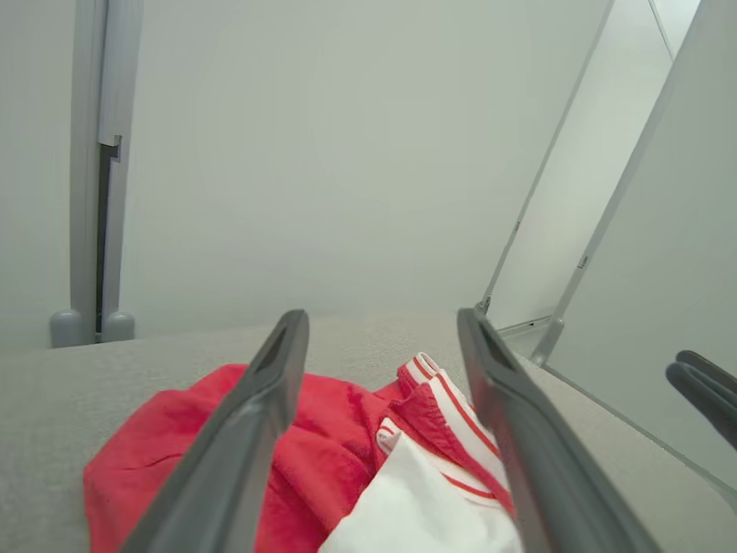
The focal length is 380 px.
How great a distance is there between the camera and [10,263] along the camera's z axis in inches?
19.57

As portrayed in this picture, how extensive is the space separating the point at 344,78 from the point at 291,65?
0.326 feet

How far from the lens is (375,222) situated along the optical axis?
834 millimetres

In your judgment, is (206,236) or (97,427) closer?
(97,427)

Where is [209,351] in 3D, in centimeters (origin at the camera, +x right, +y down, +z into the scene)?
(-14.9, 7.1, 35.7)

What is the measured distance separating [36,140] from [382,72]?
0.530 m

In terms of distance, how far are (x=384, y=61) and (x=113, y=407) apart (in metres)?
0.673

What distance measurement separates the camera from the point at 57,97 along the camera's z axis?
1.502ft

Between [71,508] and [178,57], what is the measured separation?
52.6 centimetres

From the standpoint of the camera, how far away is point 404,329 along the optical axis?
55.8cm

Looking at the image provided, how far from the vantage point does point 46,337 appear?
55.8 cm

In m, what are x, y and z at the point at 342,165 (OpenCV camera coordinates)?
(-0.048, -0.212, 0.728)

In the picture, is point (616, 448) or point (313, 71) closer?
point (616, 448)

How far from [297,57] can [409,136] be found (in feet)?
0.907

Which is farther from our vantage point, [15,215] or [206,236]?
[206,236]

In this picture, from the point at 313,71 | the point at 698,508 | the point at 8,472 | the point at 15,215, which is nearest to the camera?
the point at 8,472

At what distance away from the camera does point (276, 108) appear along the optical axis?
2.010 ft

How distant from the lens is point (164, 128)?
532 mm

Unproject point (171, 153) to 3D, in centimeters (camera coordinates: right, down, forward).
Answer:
(-28.0, -17.5, 55.1)

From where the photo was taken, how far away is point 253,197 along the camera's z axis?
0.654m

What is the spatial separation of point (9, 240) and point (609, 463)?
0.786 meters

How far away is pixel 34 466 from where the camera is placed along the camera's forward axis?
0.202 m

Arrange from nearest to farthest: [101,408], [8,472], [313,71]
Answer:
[8,472], [101,408], [313,71]
